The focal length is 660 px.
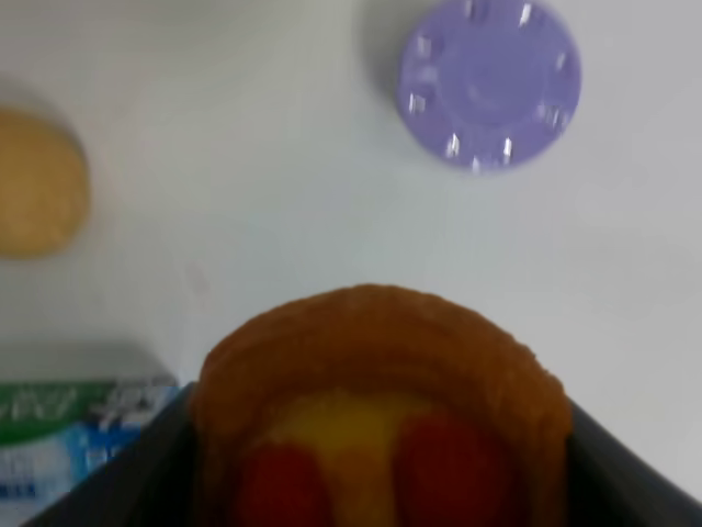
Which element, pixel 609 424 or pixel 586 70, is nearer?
pixel 586 70

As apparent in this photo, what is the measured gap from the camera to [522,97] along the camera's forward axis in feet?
0.89

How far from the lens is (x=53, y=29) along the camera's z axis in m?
0.31

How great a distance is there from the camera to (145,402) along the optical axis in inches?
12.23

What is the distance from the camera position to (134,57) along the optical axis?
311 millimetres

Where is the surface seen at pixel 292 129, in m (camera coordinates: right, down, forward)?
(-0.027, -0.067, 0.321)

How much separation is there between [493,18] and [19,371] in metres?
0.28

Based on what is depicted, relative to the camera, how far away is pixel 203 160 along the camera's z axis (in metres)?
0.32

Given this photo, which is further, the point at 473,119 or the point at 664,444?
the point at 664,444

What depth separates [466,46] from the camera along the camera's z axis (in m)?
0.27

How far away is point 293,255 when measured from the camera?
13.11 inches

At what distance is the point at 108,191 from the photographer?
32.1cm

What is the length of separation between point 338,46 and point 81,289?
6.79 inches

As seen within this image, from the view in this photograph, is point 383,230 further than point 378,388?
Yes

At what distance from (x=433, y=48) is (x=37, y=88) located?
18.4cm

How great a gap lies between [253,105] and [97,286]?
0.12 metres

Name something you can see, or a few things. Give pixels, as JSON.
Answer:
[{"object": "tart", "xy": [378, 416]}]

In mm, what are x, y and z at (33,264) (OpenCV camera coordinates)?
(-154, -2, 326)
